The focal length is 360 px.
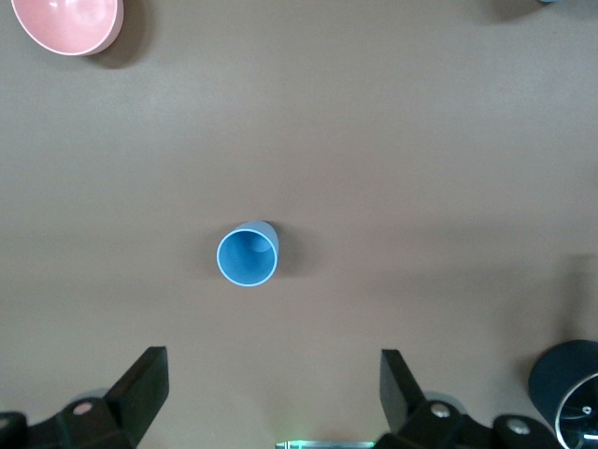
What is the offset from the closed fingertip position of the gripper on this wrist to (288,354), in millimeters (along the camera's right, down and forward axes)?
(-12, 158, 452)

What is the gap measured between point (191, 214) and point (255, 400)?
1.145 feet

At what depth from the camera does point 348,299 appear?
587mm

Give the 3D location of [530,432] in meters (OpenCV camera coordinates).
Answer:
(0.059, 0.053, 0.092)

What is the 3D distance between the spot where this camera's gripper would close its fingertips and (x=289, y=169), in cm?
40.5

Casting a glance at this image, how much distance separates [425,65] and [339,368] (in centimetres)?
49.3

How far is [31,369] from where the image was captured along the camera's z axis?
0.642 meters

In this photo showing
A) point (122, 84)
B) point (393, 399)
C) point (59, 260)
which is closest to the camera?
point (393, 399)

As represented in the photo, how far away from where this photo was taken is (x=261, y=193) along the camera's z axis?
55.2 cm

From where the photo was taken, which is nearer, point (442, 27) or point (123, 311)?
point (442, 27)

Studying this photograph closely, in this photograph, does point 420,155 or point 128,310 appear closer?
point 420,155

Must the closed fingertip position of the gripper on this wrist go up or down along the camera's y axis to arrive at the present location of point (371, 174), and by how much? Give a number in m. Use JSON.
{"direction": "up", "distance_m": 0.136}

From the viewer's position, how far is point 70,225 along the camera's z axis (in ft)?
1.889

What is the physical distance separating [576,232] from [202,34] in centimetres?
62.7

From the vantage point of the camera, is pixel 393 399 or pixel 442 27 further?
pixel 442 27

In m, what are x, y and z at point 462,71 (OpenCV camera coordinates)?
(0.226, -0.215, 0.501)

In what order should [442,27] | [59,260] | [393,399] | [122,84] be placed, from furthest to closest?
[59,260], [122,84], [442,27], [393,399]

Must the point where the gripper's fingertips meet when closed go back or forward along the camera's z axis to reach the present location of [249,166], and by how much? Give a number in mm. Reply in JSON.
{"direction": "forward", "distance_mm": 379}

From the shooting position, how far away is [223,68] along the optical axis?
1.679 ft

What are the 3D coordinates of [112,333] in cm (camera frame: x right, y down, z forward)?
(-32.6, 18.5, 61.9)

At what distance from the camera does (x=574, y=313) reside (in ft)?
1.895

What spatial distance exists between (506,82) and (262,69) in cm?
34.4

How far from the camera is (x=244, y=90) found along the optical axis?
518 mm

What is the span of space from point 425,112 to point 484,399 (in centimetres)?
49.6

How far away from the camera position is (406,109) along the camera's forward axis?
51.5cm

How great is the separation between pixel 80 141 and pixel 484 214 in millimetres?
622

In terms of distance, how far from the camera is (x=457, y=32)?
1.605 ft
